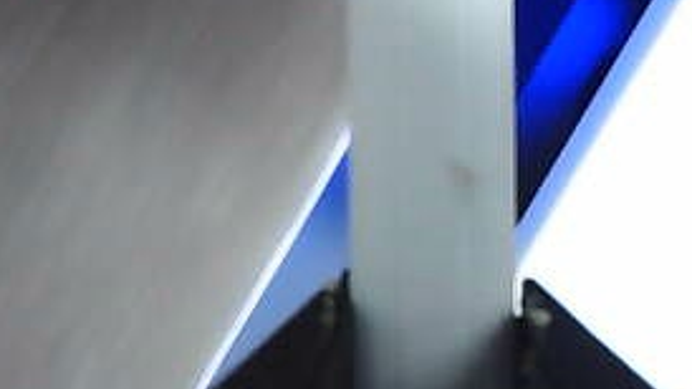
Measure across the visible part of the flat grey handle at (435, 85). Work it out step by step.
Physical size ~ 1.6 cm
Opposite edges: (352, 86), (514, 85)
Size in the image = sqrt((514 - 352)**2 + (86 - 85)**2) = 162 px
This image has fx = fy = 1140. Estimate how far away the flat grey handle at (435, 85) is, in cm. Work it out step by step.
Distance = focal length * physical size / size in the image = 1140 * 1.6 / 162 = 11.3 cm
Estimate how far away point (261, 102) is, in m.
0.25
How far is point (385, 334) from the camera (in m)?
0.12
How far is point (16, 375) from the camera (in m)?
0.26
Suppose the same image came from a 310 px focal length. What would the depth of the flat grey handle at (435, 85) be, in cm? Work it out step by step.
Distance = focal length * physical size / size in the image = 310 * 1.6 / 162 = 3.1 cm
